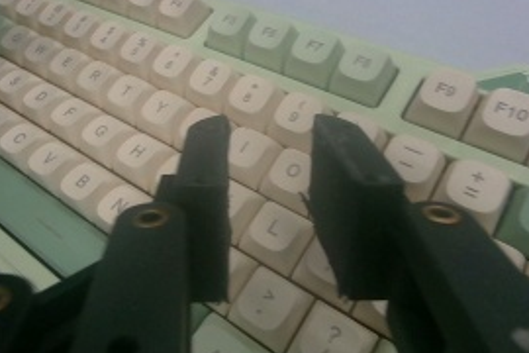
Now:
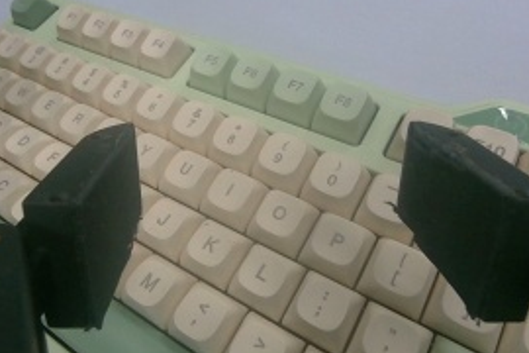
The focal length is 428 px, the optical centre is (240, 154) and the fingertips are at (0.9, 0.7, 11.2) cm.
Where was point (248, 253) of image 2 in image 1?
[260, 208]
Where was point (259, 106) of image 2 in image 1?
[276, 67]
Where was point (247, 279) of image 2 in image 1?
[259, 234]
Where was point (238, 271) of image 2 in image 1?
[249, 226]
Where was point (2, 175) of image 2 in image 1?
[20, 128]
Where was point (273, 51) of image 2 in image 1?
[290, 12]
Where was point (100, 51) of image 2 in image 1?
[117, 10]
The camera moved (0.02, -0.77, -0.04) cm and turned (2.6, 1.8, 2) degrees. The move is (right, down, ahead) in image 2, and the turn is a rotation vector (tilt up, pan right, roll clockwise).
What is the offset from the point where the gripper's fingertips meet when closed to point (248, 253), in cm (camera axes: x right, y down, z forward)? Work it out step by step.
In image 1: (260, 208)
Lens distortion: small
Corrected for the turn = (260, 208) rotated by (-2.6, -1.8, -2) degrees = (249, 227)
Parallax in y = 227 − 253 = -26 px
Pixels from centre = 227 − 154 = 73 px
Depth = (focal length × move down − pixels from centre × move ahead) ÷ parallax = (428 × (-0.77) − 73 × (-0.04)) ÷ (-26) = (-329.56 − (-2.92)) ÷ (-26) = -326.64 ÷ (-26) = 12.6 cm
Right of the camera = (x − centre x) × depth ÷ focal length = (248 − 240) × 12.6 ÷ 428 = 0.2 cm
Down from the camera = (y − centre y) × depth ÷ focal length = (253 − 154) × 12.6 ÷ 428 = 2.9 cm
From the fingertips = (right, down, depth) − fingertips = (0.2, 2.9, 12.6) − (0.9, 0.7, 11.2) = (-0.7, 2.2, 1.4) cm
Between the fingers? no
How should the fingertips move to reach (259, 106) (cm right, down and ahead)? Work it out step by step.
In image 1: (276, 67)
Lens distortion: small
Corrected for the turn = (276, 67) rotated by (-2.6, -1.8, -2) degrees = (260, 86)
Parallax in y = 86 − 106 = -20 px
Pixels from centre = 86 − 154 = -68 px
Depth = (focal length × move down − pixels from centre × move ahead) ÷ parallax = (428 × (-0.77) − (-68) × (-0.04)) ÷ (-20) = (-329.56 − 2.72) ÷ (-20) = -332.28 ÷ (-20) = 16.6 cm
Right of the camera = (x − centre x) × depth ÷ focal length = (259 − 240) × 16.6 ÷ 428 = 0.7 cm
Down from the camera = (y − centre y) × depth ÷ focal length = (106 − 154) × 16.6 ÷ 428 = -1.9 cm
From the fingertips = (right, down, depth) − fingertips = (0.7, -1.9, 16.6) − (0.9, 0.7, 11.2) = (-0.2, -2.6, 5.4) cm
Between the fingers? no
